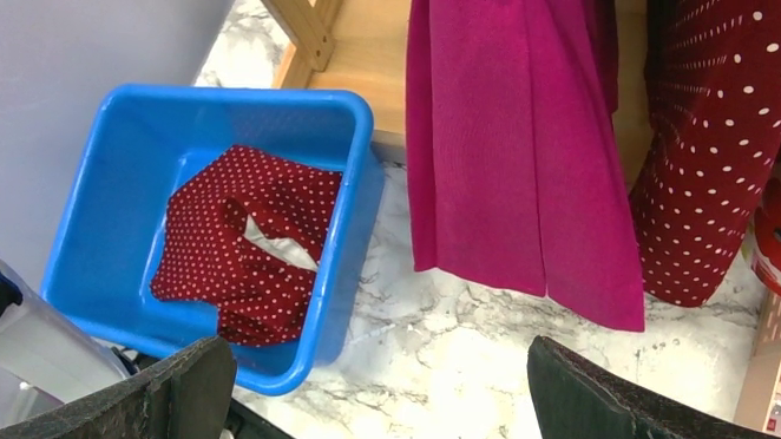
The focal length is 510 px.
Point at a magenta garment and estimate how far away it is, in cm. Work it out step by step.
Location: (519, 203)
Edge pixels: (407, 164), (618, 164)
Size in pixels = 618 - 407 = 211 px
Physical size ≈ 11.3 cm
Distance = focal length · physical size / size in pixels = 510 · 11.3 / 211 = 27.3 cm
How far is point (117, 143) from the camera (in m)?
0.655
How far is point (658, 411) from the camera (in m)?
0.088
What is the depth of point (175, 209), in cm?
69.4
